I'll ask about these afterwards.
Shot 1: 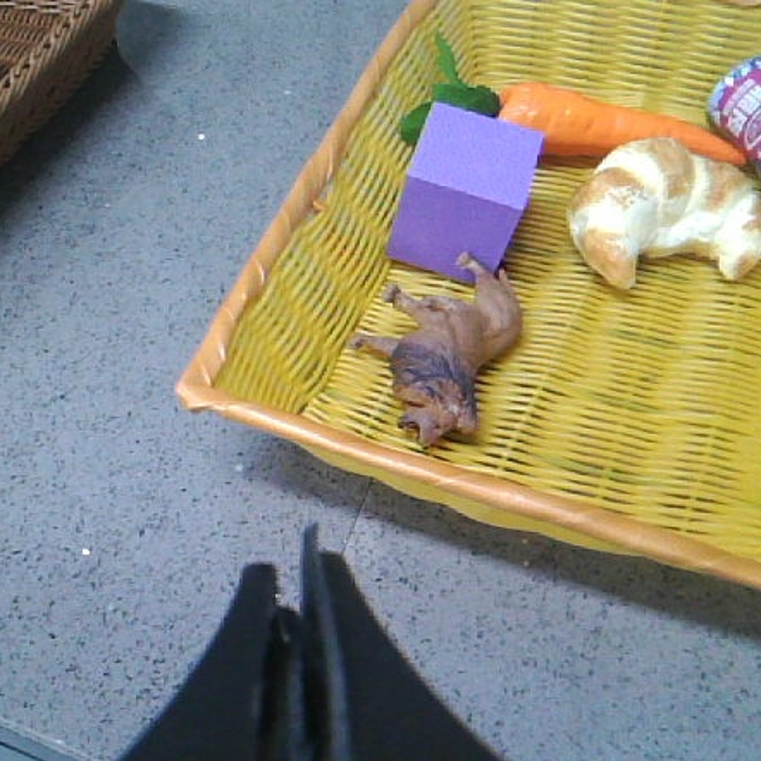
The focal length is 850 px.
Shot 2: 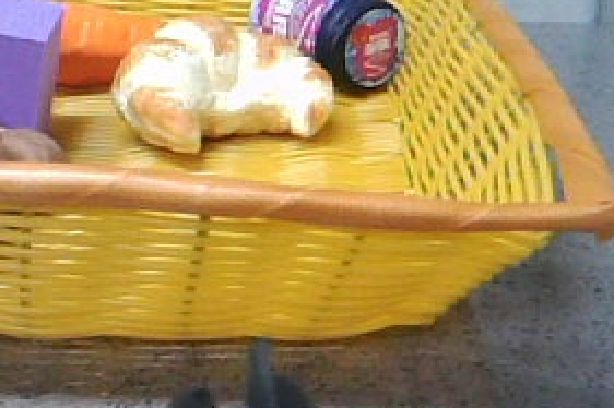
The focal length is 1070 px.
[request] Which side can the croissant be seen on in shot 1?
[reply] right
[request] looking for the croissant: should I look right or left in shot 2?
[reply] left
